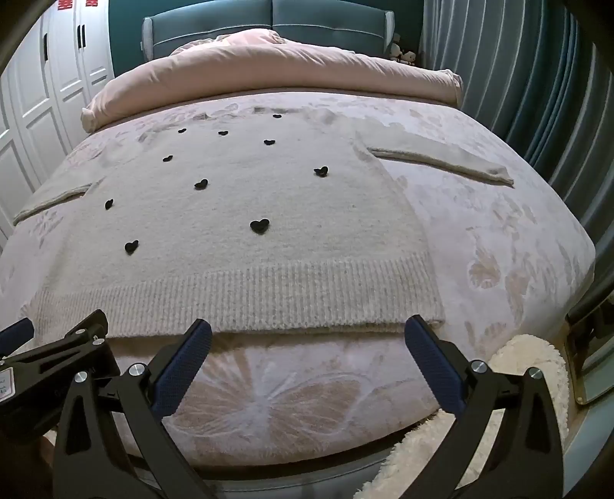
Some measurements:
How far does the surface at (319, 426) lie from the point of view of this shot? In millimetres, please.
140 millimetres.

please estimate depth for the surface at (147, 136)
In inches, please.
17.4 inches.

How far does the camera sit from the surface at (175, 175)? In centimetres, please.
32.7 centimetres.

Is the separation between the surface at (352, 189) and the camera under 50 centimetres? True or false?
True.

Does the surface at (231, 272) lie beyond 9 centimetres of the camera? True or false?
True.

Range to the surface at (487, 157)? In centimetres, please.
48.5 centimetres.

